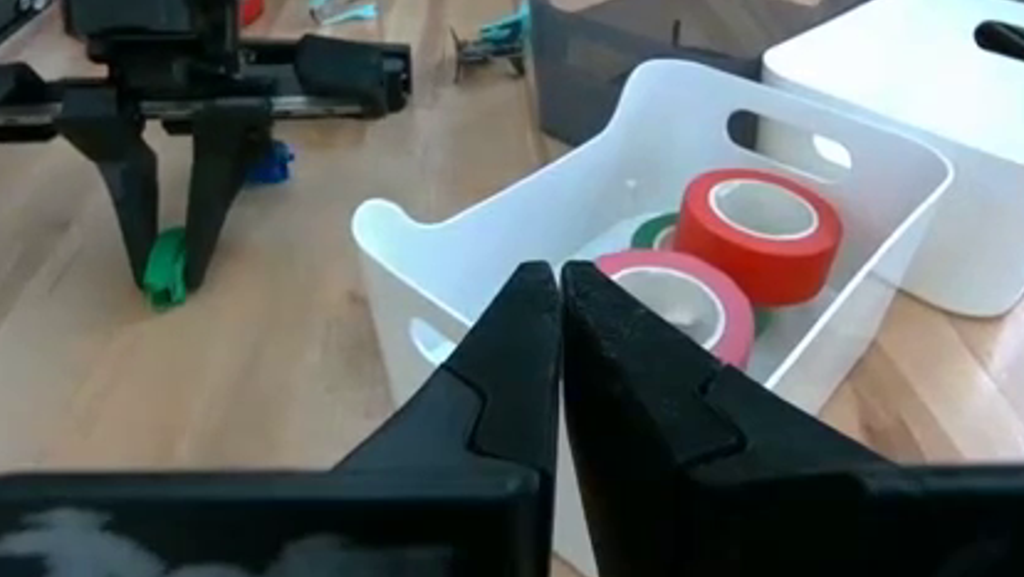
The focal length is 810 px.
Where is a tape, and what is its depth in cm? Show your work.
Position in the image: (676, 283)
Edge pixels: (629, 250), (753, 340)
Apparent span = √((753 - 629)² + (340 - 250)²) = 153 px
Actual span ≈ 5.0 cm
Distance = focal length · actual span / apparent span = 810 · 5.0 / 153 = 26.5 cm
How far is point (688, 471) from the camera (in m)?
0.060
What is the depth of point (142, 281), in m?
0.334
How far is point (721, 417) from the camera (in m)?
0.066
